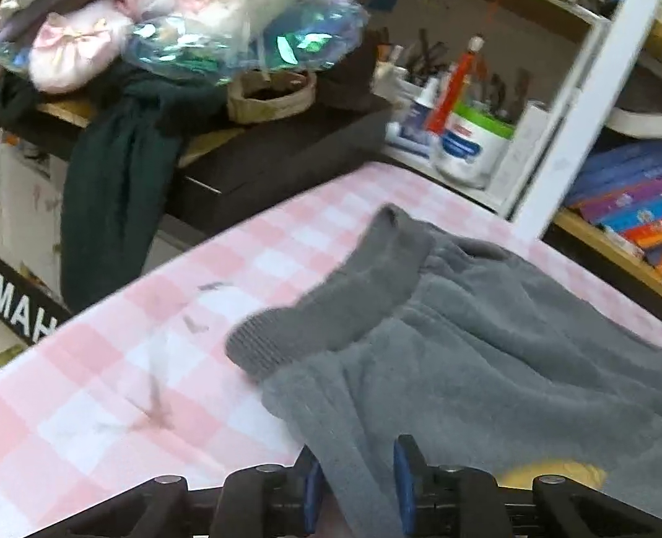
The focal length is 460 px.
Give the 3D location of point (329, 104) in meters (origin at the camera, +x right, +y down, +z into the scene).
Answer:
(-0.004, -0.169, 0.450)

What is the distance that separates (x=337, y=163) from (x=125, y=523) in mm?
399

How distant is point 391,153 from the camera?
2.042ft

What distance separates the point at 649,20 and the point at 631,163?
0.210 m

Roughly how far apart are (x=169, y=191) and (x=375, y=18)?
650 millimetres

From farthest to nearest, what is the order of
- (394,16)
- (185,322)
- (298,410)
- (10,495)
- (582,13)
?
(394,16), (582,13), (185,322), (298,410), (10,495)

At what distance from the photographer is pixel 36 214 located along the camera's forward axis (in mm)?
936

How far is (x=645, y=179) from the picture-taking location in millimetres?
508

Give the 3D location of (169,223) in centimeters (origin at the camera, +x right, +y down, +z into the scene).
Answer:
(-12.5, -3.7, 34.0)

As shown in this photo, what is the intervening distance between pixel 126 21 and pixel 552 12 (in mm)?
545

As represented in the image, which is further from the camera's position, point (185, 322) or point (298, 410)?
point (185, 322)

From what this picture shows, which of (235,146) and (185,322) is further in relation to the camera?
(235,146)

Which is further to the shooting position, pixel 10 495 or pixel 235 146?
pixel 235 146

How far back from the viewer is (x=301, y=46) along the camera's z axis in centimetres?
36.8

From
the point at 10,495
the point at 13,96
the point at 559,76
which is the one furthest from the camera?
the point at 559,76

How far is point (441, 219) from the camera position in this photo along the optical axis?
1.437 ft

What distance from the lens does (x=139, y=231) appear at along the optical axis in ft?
1.024

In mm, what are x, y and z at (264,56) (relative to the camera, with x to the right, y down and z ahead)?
(-59, -186, 364)

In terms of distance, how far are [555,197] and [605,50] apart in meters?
0.194

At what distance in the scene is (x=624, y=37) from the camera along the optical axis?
0.392 metres

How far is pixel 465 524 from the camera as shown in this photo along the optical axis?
0.223 feet

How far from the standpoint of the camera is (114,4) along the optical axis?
0.311 meters

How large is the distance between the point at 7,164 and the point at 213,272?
1.111 meters
